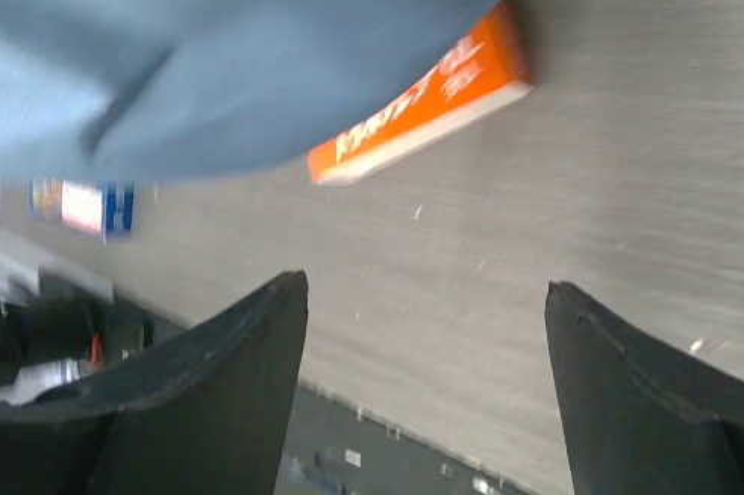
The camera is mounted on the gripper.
I need the approach-axis distance from the fingertips to the small orange notebook. No need to be exact. Say it as you would aloud. Answer: Fifteen centimetres
Tell me whether the small orange notebook sits left of the fingers. Answer: Nope
